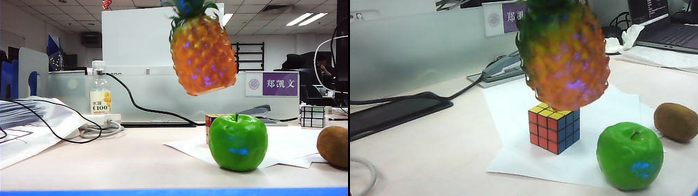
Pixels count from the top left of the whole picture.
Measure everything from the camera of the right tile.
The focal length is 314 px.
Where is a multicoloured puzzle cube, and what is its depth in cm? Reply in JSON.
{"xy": [554, 128], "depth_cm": 44.6}
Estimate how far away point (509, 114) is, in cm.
58.4
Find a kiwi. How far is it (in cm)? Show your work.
Pixel: (676, 122)
Opposite edges: (669, 138), (684, 106)
Apparent size = √((684 − 669)² + (138 − 106)²) = 35 px
True size ≈ 5.5 cm
Distance = focal length × true size ÷ apparent size = 314 × 5.5 ÷ 35 = 49.3 cm
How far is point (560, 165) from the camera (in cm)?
43.4
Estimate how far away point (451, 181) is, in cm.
40.9
